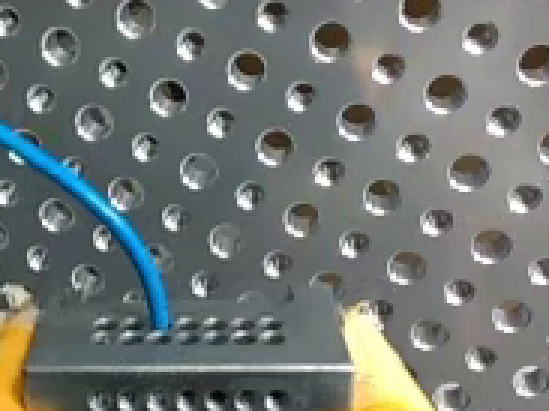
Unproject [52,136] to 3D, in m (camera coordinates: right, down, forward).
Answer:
(-0.055, -0.017, 0.221)

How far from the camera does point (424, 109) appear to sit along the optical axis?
0.696 feet

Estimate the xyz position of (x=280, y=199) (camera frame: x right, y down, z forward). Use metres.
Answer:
(0.001, -0.001, 0.224)

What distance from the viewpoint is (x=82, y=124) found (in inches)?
8.69

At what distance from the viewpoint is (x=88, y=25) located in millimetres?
209

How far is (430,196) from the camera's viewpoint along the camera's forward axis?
8.68 inches

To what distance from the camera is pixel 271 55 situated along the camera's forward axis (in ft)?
0.687

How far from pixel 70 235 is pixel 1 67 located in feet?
0.152

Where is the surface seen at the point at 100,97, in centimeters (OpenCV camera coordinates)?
(-4.2, -2.6, 21.6)

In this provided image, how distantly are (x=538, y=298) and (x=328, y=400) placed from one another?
13.4 centimetres

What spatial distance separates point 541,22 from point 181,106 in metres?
0.083

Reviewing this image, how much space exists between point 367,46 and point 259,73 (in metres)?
0.027

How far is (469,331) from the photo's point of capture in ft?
0.771

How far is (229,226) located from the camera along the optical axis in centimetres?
23.0

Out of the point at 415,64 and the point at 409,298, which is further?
the point at 409,298

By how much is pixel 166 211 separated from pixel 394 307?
6.3cm

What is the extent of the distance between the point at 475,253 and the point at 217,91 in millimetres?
74

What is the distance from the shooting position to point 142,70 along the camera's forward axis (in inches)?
8.36

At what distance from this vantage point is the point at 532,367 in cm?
24.0
